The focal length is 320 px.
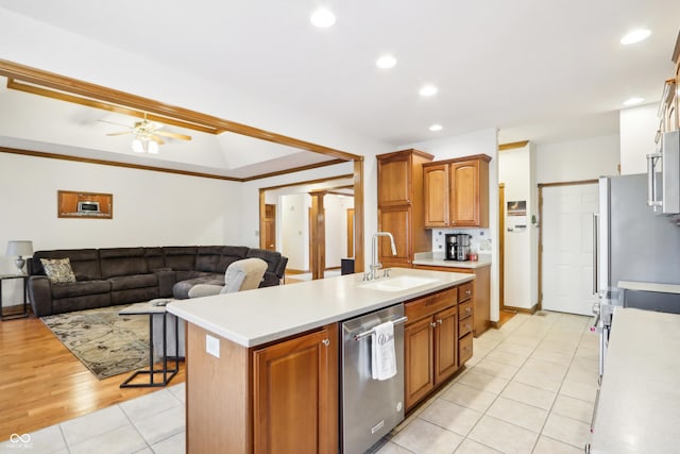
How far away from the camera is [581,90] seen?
323 centimetres

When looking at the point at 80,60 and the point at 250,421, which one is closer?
the point at 250,421

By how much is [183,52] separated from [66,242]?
5179 mm

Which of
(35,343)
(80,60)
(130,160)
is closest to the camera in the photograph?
(80,60)

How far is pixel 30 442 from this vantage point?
6.56ft

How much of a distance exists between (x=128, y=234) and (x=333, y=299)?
20.4 ft

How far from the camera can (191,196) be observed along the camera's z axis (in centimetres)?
750

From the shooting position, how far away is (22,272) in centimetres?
513

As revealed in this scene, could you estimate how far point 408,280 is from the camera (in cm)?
292

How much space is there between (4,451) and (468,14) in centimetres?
389

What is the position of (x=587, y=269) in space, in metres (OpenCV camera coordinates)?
(3.75, 0.65, 4.91)

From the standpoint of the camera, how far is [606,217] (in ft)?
8.47

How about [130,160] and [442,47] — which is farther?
[130,160]

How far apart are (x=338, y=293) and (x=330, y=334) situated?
1.73 ft

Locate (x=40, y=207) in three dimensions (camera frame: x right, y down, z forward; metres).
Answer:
(-5.08, -0.32, 5.49)

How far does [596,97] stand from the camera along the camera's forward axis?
11.1 ft

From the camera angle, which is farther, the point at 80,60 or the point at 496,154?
the point at 496,154

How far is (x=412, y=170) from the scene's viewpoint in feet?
14.7

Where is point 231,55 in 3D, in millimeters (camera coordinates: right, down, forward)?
(-868, -1363, 2576)

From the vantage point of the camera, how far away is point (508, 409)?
2.40 meters

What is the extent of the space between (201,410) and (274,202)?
27.2 feet

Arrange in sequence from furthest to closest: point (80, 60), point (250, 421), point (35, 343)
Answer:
point (35, 343)
point (80, 60)
point (250, 421)

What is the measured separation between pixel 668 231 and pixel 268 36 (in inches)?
128
